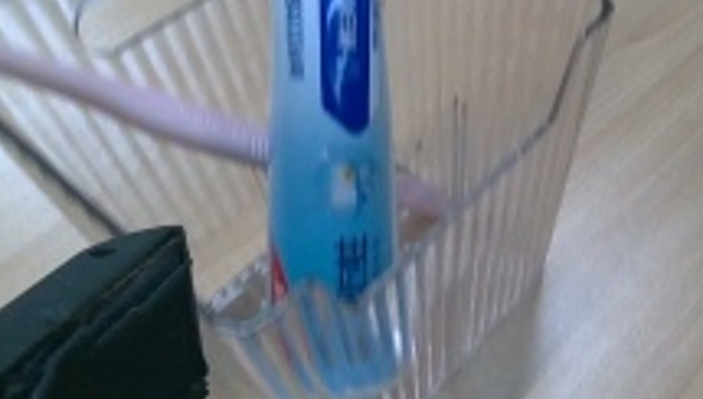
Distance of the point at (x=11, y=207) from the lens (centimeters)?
Approximately 28.3 centimeters.

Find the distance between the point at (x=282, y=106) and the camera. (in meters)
Roughly 0.162 meters from the viewpoint.

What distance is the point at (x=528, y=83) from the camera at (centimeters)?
Close to 19.0 centimeters.

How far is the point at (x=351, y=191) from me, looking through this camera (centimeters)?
Around 16.4 centimeters.

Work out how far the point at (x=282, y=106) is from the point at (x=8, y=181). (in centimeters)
~17.2 centimeters

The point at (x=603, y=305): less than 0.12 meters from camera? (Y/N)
N.

